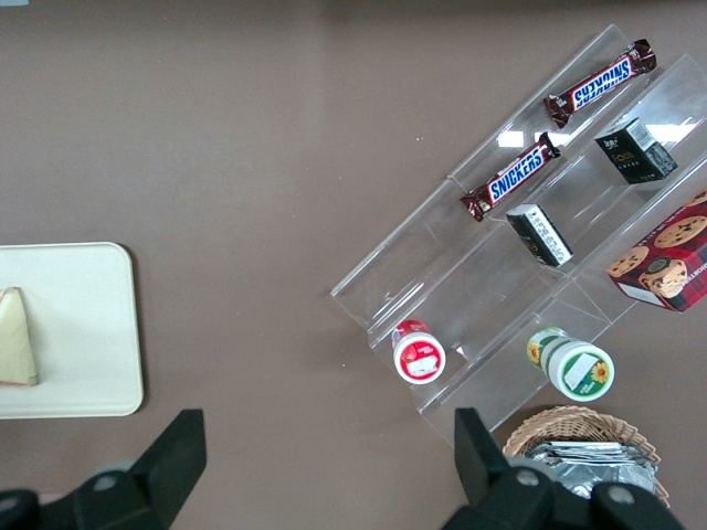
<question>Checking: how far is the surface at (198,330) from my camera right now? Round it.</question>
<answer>Approximately 0.63 metres</answer>
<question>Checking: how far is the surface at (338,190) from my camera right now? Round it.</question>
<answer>Approximately 0.61 metres</answer>
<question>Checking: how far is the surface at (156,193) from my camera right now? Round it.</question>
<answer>Approximately 0.61 metres</answer>
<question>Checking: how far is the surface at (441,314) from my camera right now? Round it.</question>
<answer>Approximately 0.62 metres</answer>
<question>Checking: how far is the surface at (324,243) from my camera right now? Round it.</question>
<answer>Approximately 0.62 metres</answer>
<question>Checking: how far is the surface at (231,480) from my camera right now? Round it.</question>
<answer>Approximately 0.66 metres</answer>
